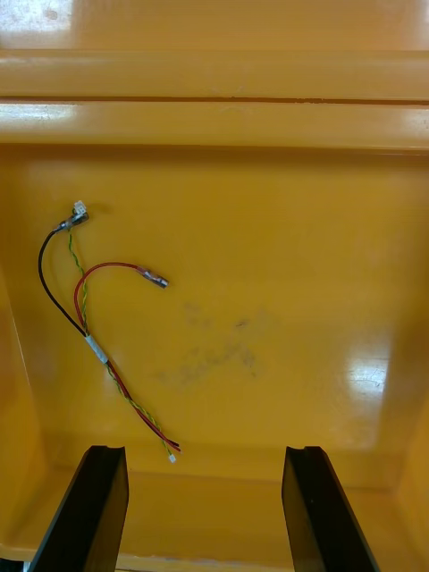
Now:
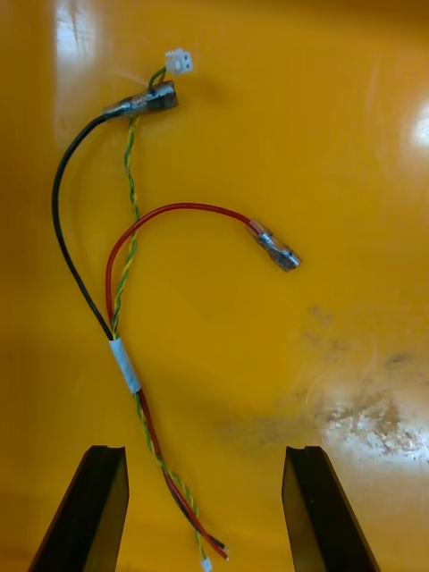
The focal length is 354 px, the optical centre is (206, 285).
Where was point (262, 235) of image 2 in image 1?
[145, 272]
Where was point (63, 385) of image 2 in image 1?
[67, 365]
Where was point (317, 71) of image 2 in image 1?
[152, 192]
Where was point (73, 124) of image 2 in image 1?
[41, 234]
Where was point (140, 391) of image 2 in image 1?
[108, 362]
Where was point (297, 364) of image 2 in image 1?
[187, 334]
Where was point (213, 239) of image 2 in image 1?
[124, 277]
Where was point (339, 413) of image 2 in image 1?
[220, 358]
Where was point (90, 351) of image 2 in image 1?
[77, 344]
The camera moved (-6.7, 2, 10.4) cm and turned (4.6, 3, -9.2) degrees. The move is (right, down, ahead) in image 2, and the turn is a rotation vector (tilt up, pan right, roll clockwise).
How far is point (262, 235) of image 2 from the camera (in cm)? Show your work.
Match in image 1: (145, 272)
Lens distortion: small
Corrected for the turn = (145, 272) rotated by (-4.6, -3, 9.2) degrees = (126, 289)
Shift in x = 126 - 262 = -136 px
Pixels from centre = 126 - 206 = -80 px
Depth = (focal length * move right - pixels from centre * move ahead) / shift = (354 * (-6.7) - (-80) * 10.4) / (-136) = (-2371.8 - (-832)) / (-136) = -1539.8 / (-136) = 11.3 cm
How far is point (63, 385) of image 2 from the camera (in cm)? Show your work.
Match in image 1: (67, 365)
Lens distortion: small
Corrected for the turn = (67, 365) rotated by (-4.6, -3, 9.2) degrees = (28, 372)
Shift in x = 28 - 63 = -35 px
Pixels from centre = 28 - 206 = -178 px
Depth = (focal length * move right - pixels from centre * move ahead) / shift = (354 * (-6.7) - (-178) * 10.4) / (-35) = (-2371.8 - (-1851.2)) / (-35) = -520.6 / (-35) = 14.9 cm
